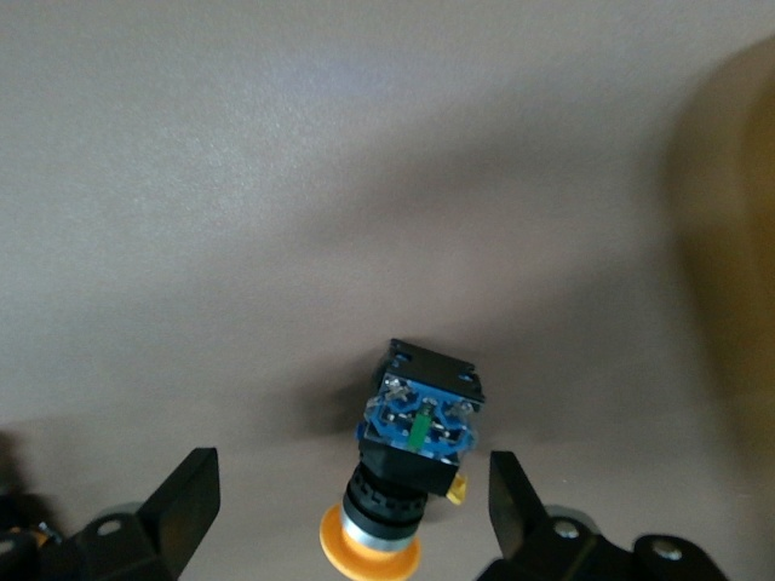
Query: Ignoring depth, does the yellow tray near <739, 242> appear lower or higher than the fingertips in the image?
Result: The yellow tray near <739, 242> is higher in the image.
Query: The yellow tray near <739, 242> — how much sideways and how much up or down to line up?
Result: 0.124 m to the right and 0.077 m up in the gripper's frame.
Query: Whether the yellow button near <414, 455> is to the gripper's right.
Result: Yes.
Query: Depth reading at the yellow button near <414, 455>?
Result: The camera is 0.150 m from the yellow button near <414, 455>.
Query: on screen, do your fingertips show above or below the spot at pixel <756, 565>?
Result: The fingertips appear above the spot at pixel <756, 565> in the image.
